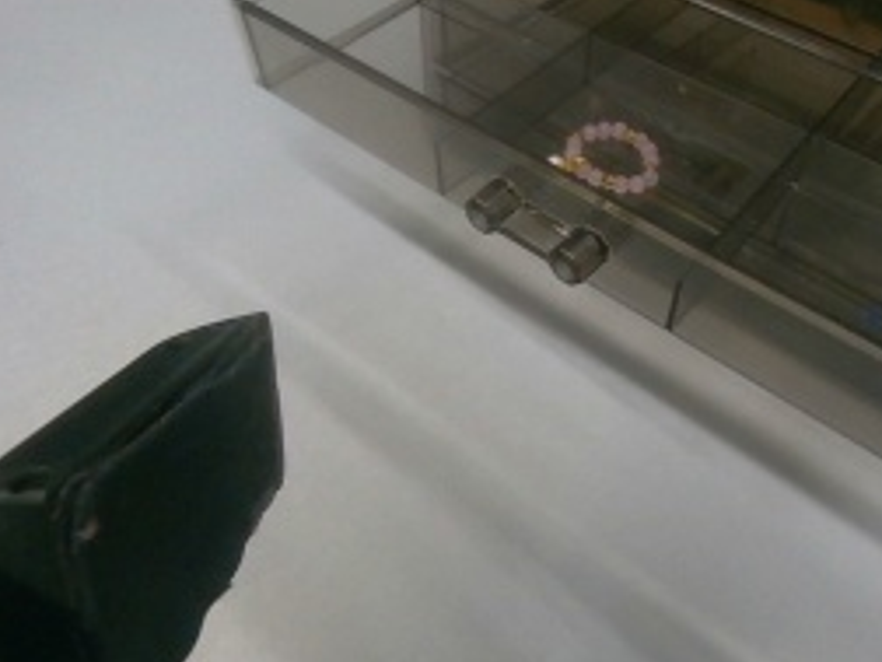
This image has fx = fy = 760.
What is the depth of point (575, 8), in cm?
23.7
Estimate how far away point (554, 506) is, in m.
0.221
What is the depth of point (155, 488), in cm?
6.4
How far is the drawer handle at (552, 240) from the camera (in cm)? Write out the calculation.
Physical size ≈ 3.4 cm
Edge pixels: (472, 194), (596, 266)
Size in pixels = √((596 − 472)² + (266 − 194)²) = 143 px
Depth = focal length × physical size ÷ size in pixels = 760 × 3.4 ÷ 143 = 18.1 cm
